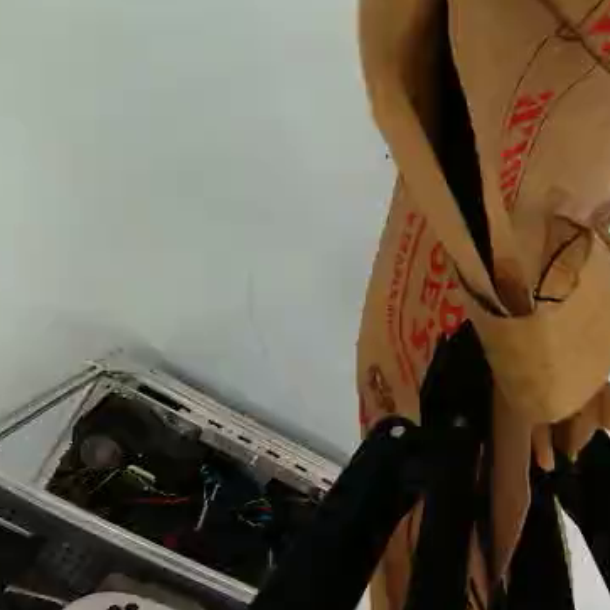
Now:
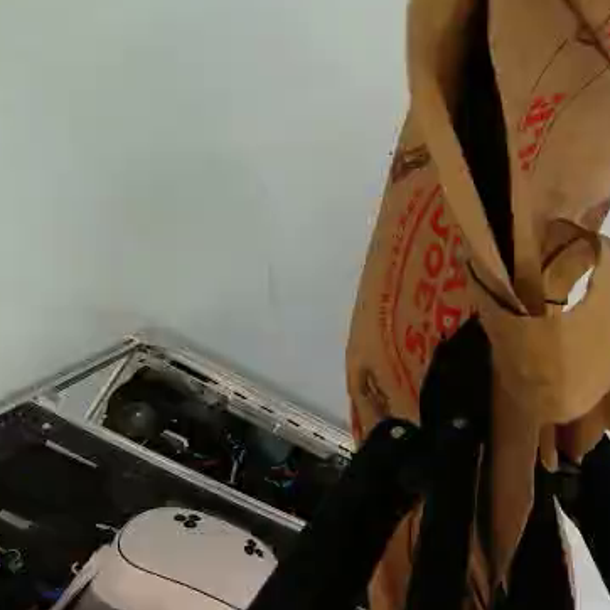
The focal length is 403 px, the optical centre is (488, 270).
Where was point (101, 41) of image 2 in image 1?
[59, 26]
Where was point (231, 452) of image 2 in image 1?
[203, 487]
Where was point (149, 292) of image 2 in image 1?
[120, 307]
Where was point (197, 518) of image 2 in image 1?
[135, 607]
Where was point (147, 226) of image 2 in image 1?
[115, 236]
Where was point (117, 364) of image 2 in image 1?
[78, 395]
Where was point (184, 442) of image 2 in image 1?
[151, 478]
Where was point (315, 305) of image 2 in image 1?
[300, 325]
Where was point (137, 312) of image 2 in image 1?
[108, 328]
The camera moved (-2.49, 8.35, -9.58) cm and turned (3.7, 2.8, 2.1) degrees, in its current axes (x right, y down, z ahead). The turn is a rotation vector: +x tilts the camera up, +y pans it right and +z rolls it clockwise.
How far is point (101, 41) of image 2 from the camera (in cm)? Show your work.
Match in image 1: (59, 26)
Lens distortion: too large to triangulate
Depth by eye ≈ 64.8 cm
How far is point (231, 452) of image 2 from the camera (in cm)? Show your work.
Match in image 1: (203, 487)
Lens distortion: small
With the camera's turn undone = (203, 487) rotated by (-3.7, -2.8, -2.1) degrees = (169, 543)
Shift in y = 543 − 452 = 91 px
Pixels from centre = 543 − 270 = 273 px
Depth = (focal length × move down − pixels from centre × move ahead) / shift = (403 × 8.35 − 273 × (-9.58)) / 91 = (3365.05 − (-2615.34)) / 91 = 5980.39 / 91 = 65.7 cm
